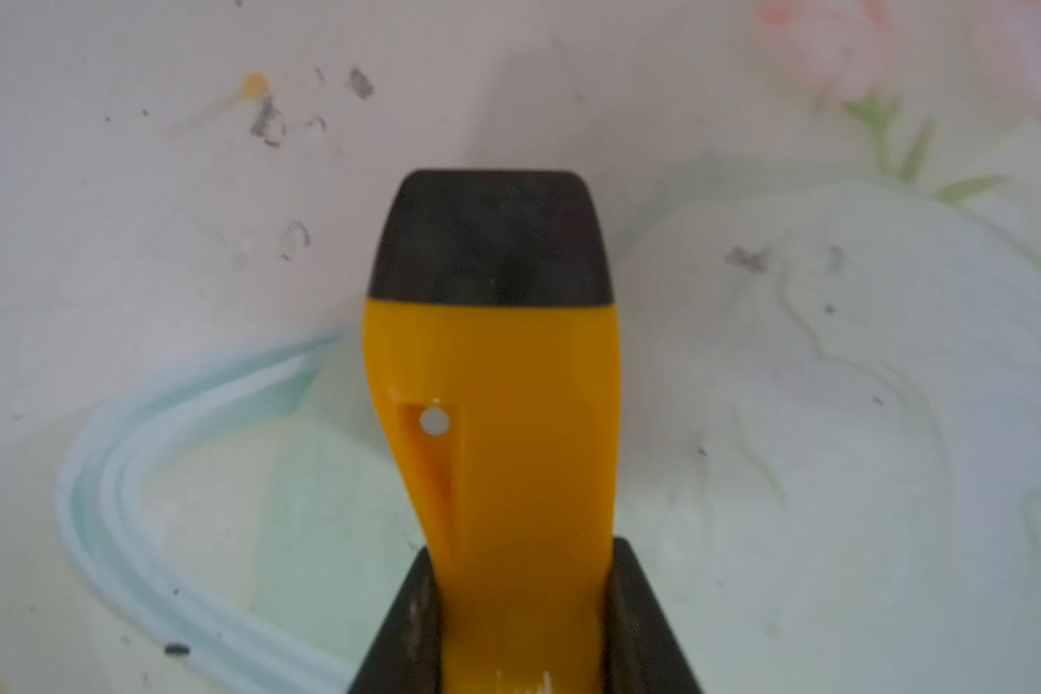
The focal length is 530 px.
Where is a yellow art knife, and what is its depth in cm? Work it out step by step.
Pixel: (505, 394)
Endpoints: (399, 467), (616, 467)
Apparent size = 616 - 399 = 217 px
Physical size ≈ 3.0 cm
Distance from the camera = focal length × physical size / apparent size = 530 × 3.0 / 217 = 7.3 cm
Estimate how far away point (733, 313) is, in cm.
10.4
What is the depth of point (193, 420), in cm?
11.2
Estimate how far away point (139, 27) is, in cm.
10.4
